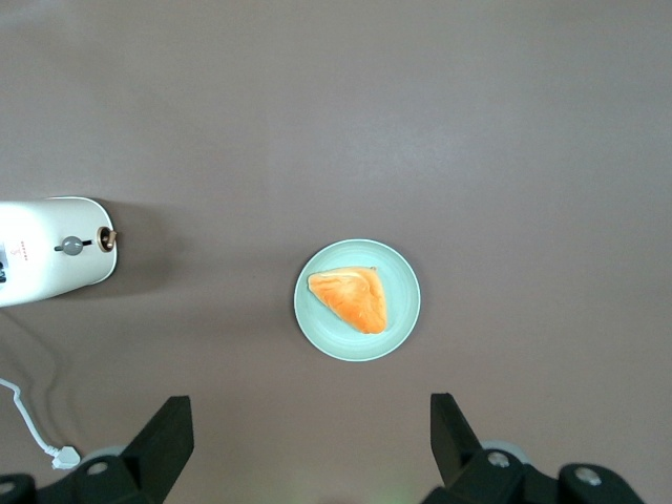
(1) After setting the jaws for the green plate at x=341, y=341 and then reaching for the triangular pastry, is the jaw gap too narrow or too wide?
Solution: Too wide
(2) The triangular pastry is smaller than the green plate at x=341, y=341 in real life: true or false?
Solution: True
